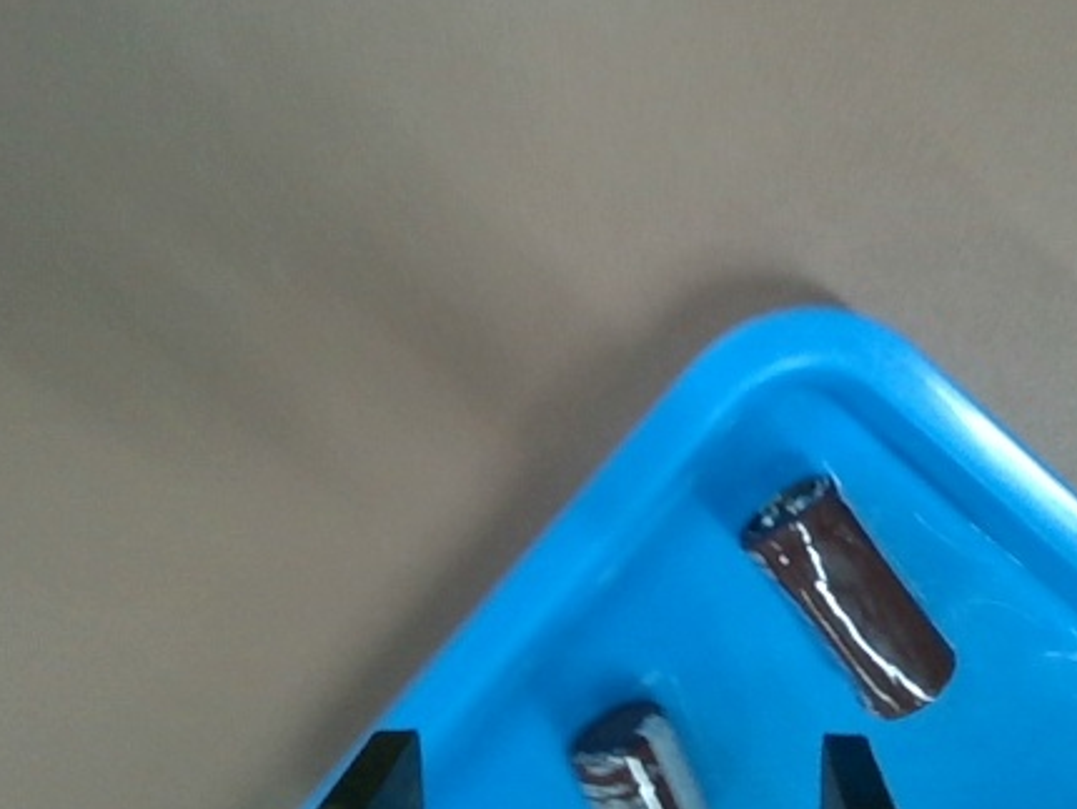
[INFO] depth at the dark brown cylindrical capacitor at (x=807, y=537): 9.7in
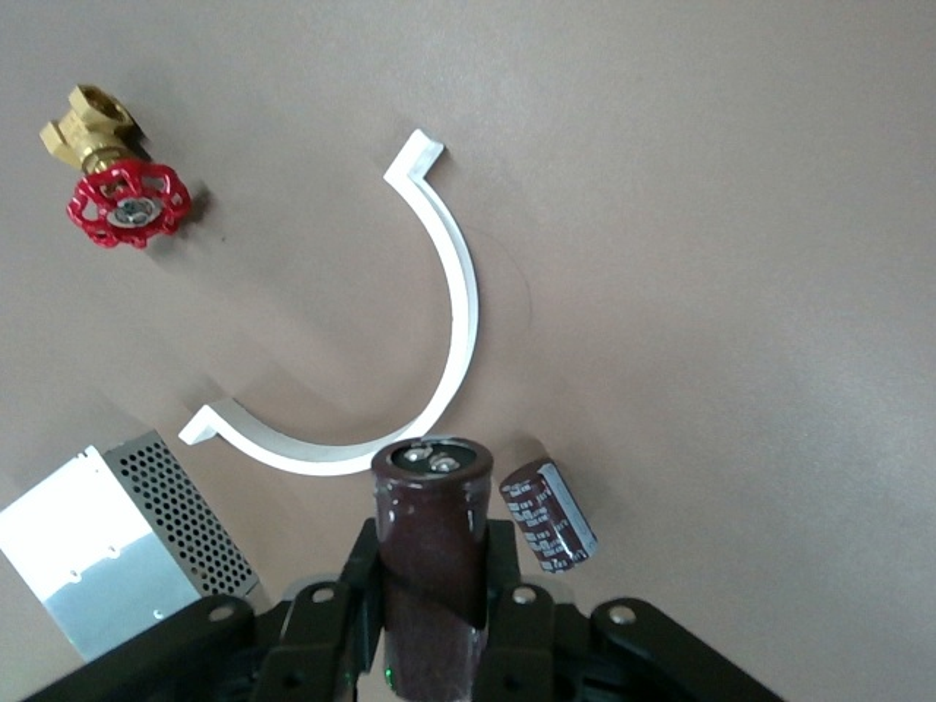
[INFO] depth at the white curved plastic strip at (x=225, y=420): 11.4in
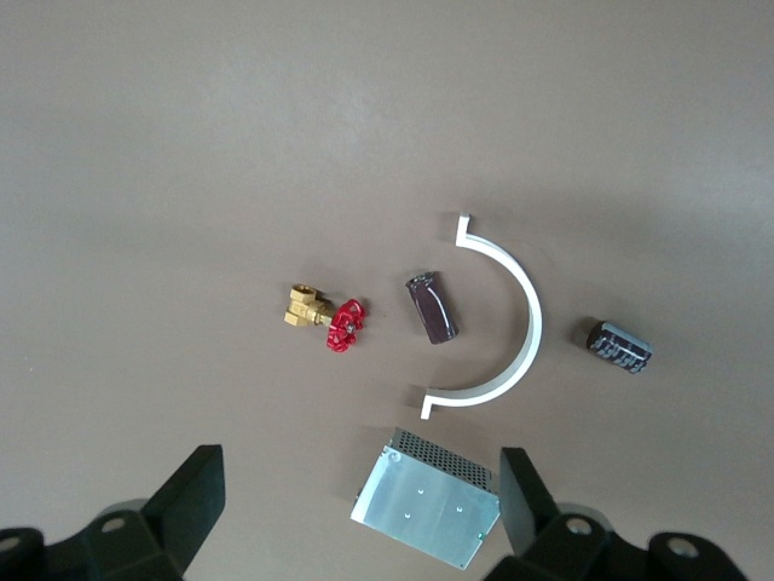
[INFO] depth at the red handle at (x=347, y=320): 16.7in
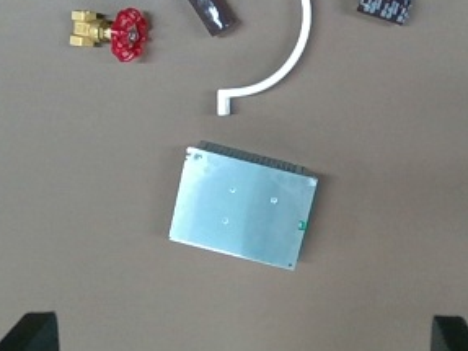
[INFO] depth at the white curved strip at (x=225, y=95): 24.3in
